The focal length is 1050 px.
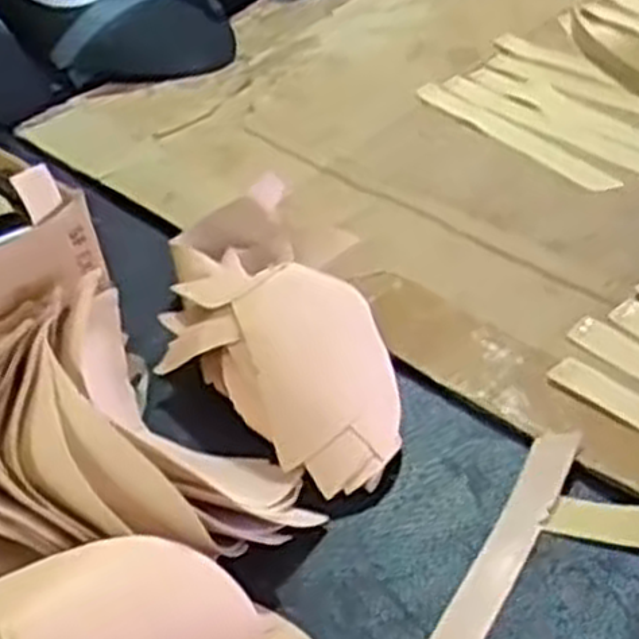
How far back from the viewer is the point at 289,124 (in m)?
0.718

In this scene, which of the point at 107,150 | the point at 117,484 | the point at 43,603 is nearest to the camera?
the point at 43,603

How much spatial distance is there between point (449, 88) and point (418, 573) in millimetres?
397

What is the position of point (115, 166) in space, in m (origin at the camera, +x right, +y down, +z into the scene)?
(-0.131, -0.098, 0.696)

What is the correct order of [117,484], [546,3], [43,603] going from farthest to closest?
[546,3]
[117,484]
[43,603]

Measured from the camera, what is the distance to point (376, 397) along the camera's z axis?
0.487 meters

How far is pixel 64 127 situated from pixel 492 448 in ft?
1.386

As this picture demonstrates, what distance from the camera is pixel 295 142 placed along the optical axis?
700mm

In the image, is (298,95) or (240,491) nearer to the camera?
(240,491)

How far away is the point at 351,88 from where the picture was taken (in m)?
0.747

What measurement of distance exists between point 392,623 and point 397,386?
0.412 ft

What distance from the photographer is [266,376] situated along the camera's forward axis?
0.483m

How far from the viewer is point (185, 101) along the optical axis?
29.79 inches

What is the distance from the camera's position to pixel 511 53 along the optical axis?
756 millimetres

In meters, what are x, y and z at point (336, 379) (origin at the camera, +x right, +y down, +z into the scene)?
(0.008, 0.028, 0.480)

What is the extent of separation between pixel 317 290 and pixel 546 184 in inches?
7.70

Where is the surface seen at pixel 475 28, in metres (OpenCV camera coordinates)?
(0.116, -0.215, 0.789)

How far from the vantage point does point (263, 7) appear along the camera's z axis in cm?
86.7

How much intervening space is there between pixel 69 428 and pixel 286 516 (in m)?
0.100

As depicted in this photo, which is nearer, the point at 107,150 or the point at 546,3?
the point at 107,150

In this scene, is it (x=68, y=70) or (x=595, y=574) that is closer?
(x=595, y=574)

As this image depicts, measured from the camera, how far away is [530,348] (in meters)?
0.524

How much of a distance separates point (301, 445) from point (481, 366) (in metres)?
0.107
